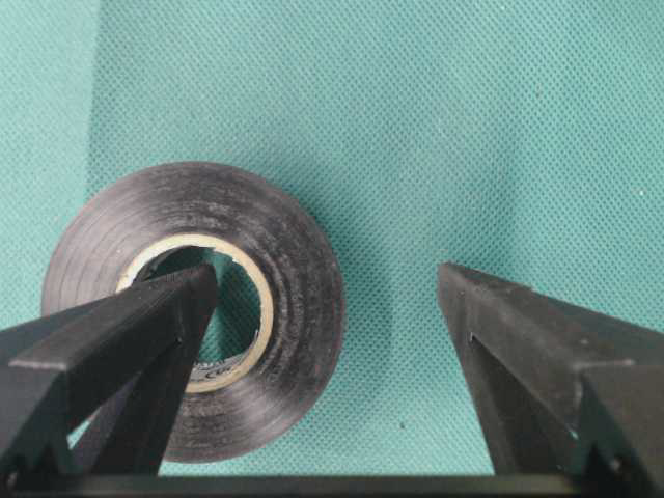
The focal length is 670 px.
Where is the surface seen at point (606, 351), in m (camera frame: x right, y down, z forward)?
(0.038, 0.013, 0.092)

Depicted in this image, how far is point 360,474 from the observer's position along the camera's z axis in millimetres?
178

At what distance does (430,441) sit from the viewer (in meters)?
0.18

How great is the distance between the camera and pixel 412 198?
6.89 inches

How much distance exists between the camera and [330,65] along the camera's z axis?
0.17m

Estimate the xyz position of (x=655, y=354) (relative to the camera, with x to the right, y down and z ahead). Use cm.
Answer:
(4.4, 1.3, 9.1)

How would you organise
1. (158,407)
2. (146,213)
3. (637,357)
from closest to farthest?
(637,357), (158,407), (146,213)

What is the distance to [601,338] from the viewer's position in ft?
0.32

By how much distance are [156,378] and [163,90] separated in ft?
0.26

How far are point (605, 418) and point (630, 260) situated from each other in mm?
110

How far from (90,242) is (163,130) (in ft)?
0.12

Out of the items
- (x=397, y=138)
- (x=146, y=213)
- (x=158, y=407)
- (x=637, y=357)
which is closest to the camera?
(x=637, y=357)

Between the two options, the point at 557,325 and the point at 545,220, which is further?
the point at 545,220

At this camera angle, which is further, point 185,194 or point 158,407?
point 185,194

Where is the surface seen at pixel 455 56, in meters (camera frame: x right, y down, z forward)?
(0.033, -0.052, 0.173)

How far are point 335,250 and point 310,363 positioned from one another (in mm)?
33

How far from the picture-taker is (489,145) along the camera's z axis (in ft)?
0.57

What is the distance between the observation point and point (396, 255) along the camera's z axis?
0.17m

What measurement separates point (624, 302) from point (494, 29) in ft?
0.26

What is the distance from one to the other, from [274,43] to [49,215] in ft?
0.24

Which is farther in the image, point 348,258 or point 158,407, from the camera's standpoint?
point 348,258

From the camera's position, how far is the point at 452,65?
174 millimetres

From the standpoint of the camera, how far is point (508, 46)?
17.4 centimetres
